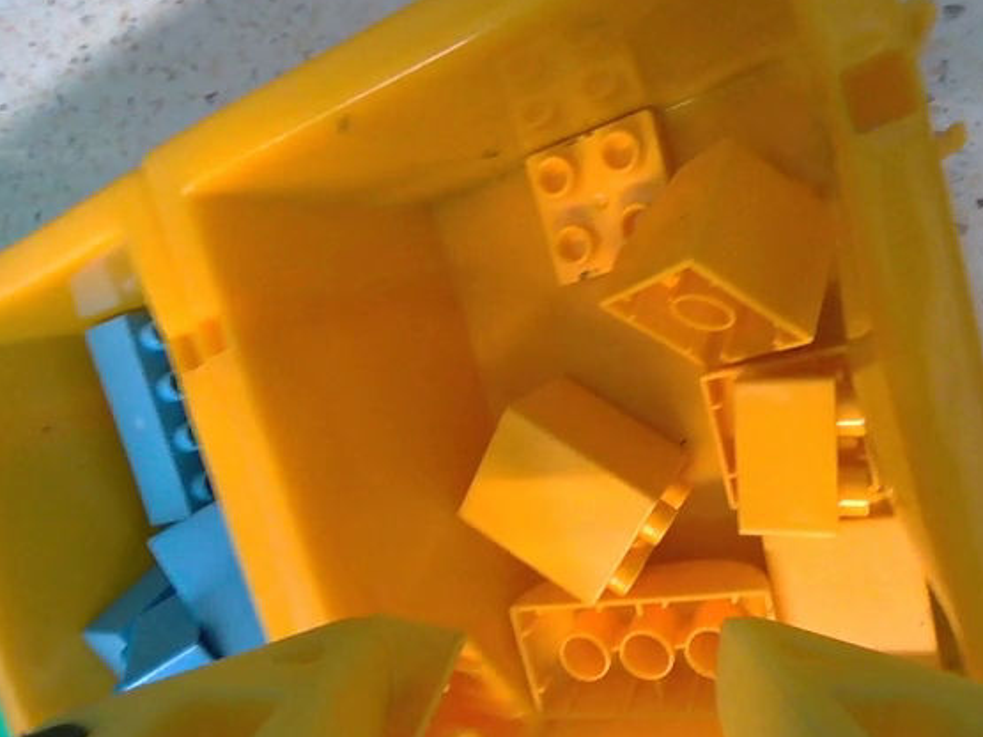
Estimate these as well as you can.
- To withdraw sideways from the studs-up brick at (595, 181), should the gripper move to the left or to the right?
= left
- Which horizontal direction in the frame should the gripper slide to line up with the yellow bin at (335, 252)?
= left
- Which way in the image should the gripper move, vertically, to close in on the yellow bin at (335, 252)? Reply with up or down.
= up
- Say the robot moves its gripper 70 mm forward in the direction it's pointing. Would the fingertips end up past where they'd be level with the studs-up brick at (595, 181)?
= No
- Will the fingertips stop short of the yellow bin at (335, 252) if the gripper is pushed forward 100 mm?
= No
